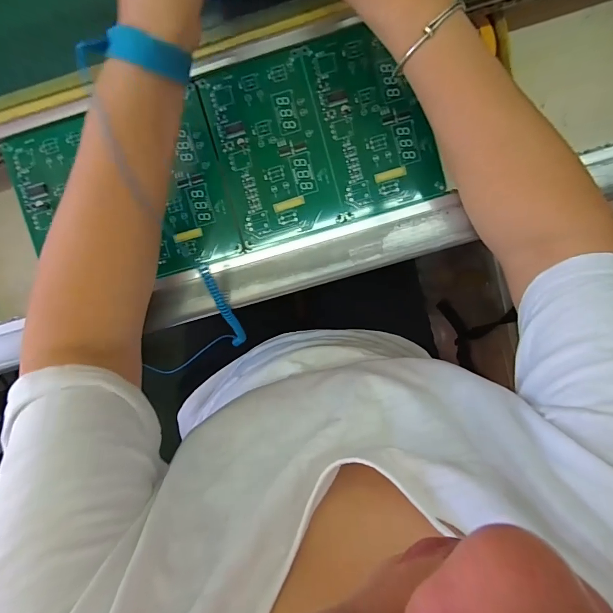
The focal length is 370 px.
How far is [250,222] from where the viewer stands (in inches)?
14.50

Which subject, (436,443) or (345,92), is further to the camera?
(345,92)

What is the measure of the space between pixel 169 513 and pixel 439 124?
1.136ft

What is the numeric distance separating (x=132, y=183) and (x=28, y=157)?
0.603 feet

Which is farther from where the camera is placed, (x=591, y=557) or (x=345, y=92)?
(x=345, y=92)

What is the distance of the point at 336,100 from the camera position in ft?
1.177

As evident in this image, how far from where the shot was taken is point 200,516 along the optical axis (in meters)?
0.227

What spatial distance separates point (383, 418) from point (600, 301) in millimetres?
167

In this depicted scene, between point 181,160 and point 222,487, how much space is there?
0.297m

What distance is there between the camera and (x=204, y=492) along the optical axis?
24.2 centimetres

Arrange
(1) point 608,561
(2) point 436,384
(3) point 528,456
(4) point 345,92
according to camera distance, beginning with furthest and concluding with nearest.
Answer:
(4) point 345,92
(2) point 436,384
(3) point 528,456
(1) point 608,561

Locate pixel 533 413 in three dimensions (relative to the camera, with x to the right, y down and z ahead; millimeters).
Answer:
(152, 71, 249)

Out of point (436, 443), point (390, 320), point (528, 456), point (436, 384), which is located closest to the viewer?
point (528, 456)

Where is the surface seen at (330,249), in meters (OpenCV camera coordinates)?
(0.023, -0.054, 0.355)

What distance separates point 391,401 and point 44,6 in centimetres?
60.6

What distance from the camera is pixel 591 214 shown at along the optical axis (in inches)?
11.16

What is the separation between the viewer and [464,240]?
0.356 meters

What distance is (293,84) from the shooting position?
0.359 m

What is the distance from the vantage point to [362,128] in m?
0.360

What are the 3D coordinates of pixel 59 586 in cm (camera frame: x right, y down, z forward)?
(-11.9, 13.5, 18.0)

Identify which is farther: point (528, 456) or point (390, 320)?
point (390, 320)

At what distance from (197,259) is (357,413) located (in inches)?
8.39

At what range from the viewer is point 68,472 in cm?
21.3
